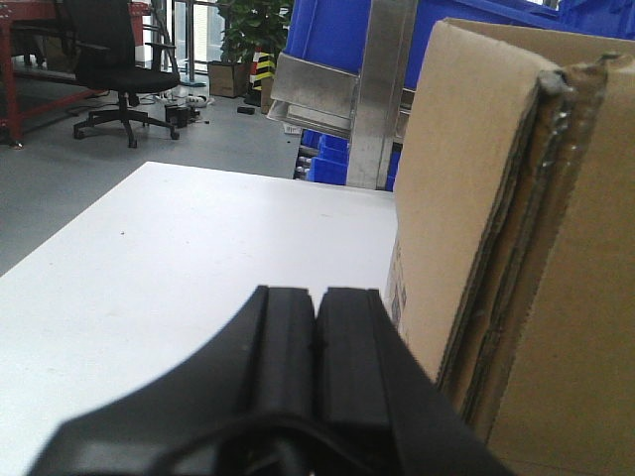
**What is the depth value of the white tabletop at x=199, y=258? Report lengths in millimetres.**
Somewhere near 513 millimetres.

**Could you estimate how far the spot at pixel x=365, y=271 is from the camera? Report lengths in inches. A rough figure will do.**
Its depth is about 21 inches.

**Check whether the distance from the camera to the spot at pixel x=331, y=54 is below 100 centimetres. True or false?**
True.

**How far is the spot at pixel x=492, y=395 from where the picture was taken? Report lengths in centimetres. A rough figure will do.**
I'd estimate 17 centimetres.

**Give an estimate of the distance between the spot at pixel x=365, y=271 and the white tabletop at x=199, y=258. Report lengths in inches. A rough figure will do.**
Looks like 7 inches.

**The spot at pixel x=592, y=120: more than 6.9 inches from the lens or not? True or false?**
False.

